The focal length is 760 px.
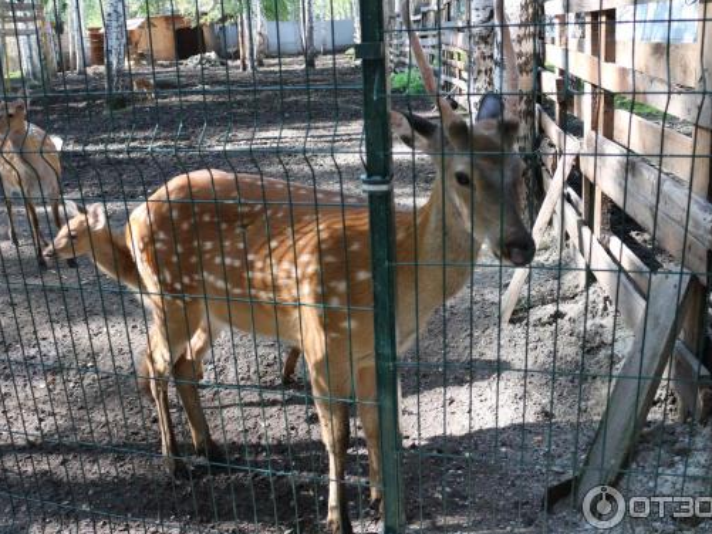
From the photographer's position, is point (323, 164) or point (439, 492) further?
point (323, 164)

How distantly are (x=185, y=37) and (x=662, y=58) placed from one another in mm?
34722

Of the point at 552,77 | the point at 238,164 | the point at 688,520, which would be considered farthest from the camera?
the point at 238,164

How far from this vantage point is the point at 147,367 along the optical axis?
4310mm

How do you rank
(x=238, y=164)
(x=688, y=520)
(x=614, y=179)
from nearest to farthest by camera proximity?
1. (x=688, y=520)
2. (x=614, y=179)
3. (x=238, y=164)

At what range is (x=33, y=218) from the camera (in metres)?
6.63

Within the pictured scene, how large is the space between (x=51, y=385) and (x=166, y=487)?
1.53m

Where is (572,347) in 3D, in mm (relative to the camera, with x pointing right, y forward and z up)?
(1354, 4769, -503)

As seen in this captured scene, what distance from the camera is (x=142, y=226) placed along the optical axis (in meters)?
3.97

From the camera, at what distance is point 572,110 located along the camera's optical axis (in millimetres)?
7438

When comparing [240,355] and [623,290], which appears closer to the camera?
[623,290]

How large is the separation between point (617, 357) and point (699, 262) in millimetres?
1082

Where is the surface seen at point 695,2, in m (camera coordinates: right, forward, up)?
(1.67, 3.72, 1.30)

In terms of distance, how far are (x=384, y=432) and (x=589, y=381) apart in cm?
196

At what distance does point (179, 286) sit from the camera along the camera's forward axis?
12.9ft

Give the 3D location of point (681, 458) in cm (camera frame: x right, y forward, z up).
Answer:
(146, 341, -86)

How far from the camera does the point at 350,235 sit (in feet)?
11.1

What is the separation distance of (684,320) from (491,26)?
6.37ft

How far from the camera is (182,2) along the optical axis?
44993 millimetres

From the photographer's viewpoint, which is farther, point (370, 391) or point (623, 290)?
point (623, 290)

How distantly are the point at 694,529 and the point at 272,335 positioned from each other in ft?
7.00

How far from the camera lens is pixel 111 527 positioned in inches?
140

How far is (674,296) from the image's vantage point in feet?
11.1
